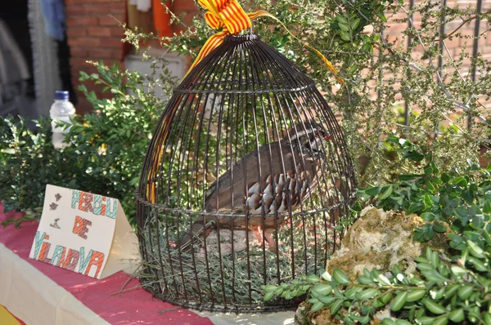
What's the 3D distance the metal birdcage located at <241, 183> to the porous rock located at <384, 244> (cm)? Roughly is fine. Don't use digits. -> thirty-three centimetres
Tell me the distance from the camera to the brown bird. In cm, please. Roughly is fine. Don't use digits. -> one hundred thirty-nine centimetres
What's the range from the camera to the metal birdcage (cm)? Roughly is fine. Don't use digits. -> one hundred forty-five centimetres
Distance of the white handwritten sign from the lens (cm)? Roughly is fine. Don't use digits. -> one hundred fifty-five centimetres
I need to know which is nearer the camera, the porous rock or the plastic water bottle. -> the porous rock
